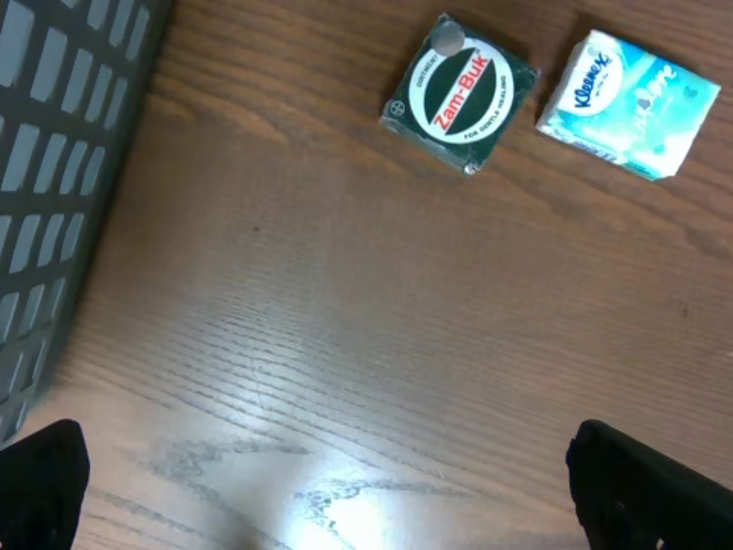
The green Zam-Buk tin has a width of 6.0 cm.
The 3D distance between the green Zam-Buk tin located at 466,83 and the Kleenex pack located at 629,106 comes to 8.6 cm.
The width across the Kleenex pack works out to 7.5 cm.
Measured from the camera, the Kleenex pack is 25.8 cm away.
